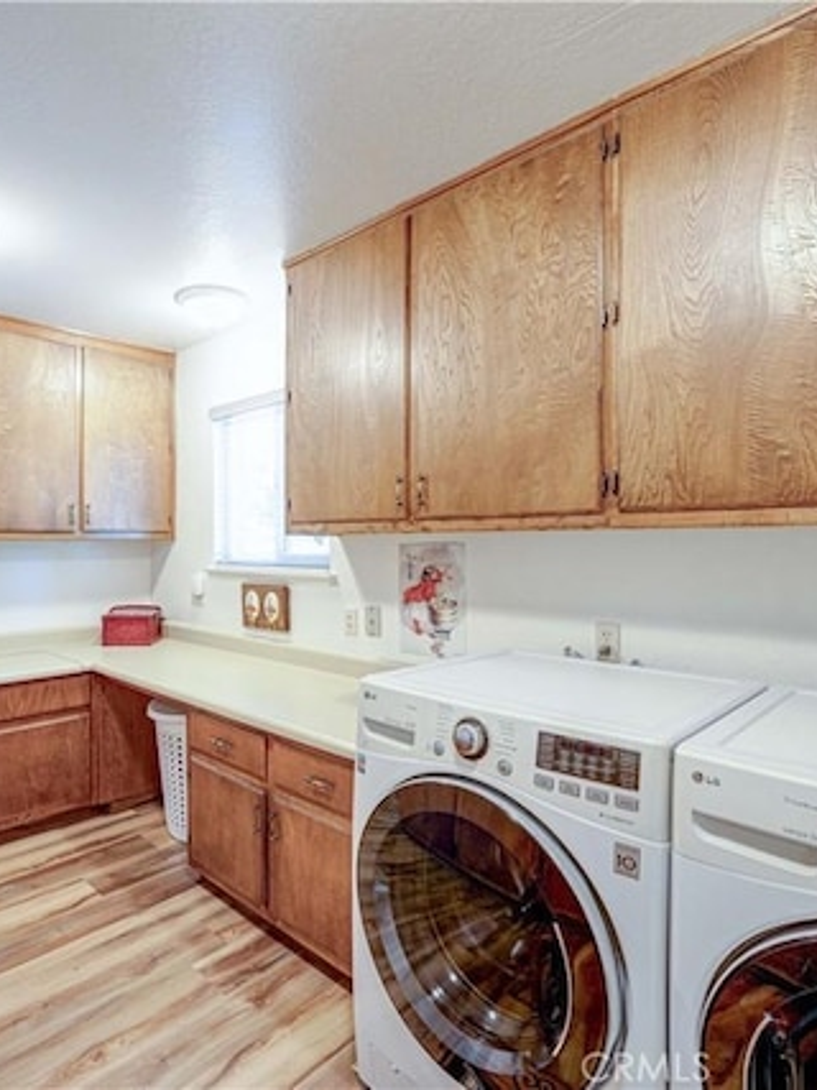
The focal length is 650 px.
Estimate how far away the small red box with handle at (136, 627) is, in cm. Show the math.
Opposite edges: (100, 625), (163, 625)
Physical size: about 32.7 cm
Apparent size = 163 - 100 = 63 px
Depth = focal length * physical size / apparent size = 650 * 32.7 / 63 = 337.4 cm
